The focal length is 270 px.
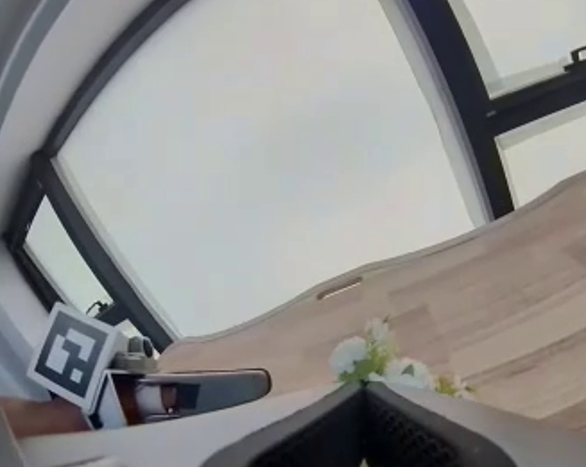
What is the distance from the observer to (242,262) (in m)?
1.099

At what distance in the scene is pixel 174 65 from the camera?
0.878 m

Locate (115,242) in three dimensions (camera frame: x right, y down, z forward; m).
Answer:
(-0.871, 0.035, 1.283)

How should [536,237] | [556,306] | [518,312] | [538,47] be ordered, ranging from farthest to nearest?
[538,47] → [536,237] → [518,312] → [556,306]

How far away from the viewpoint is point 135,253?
1259 mm

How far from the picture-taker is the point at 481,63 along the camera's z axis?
0.614 m

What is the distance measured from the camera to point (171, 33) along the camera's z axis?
841mm

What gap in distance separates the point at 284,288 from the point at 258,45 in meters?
0.875

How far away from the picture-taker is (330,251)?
0.980 meters

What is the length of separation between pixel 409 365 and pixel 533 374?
132 mm

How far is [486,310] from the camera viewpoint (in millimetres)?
288

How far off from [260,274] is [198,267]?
288 mm

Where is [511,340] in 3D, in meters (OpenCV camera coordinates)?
(0.240, 0.124, 0.225)

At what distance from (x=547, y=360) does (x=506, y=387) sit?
5.3 cm

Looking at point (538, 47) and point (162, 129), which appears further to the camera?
point (162, 129)

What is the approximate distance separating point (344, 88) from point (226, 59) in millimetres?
400

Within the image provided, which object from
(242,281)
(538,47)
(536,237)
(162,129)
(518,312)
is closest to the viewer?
(518,312)

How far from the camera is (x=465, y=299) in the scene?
33.2 centimetres

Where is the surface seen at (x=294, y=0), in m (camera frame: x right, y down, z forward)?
(-0.035, -0.712, 0.705)

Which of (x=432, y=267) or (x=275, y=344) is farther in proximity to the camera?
(x=275, y=344)

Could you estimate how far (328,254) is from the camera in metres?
0.987

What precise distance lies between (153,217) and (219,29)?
2.476 feet

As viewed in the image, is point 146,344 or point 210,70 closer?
point 146,344
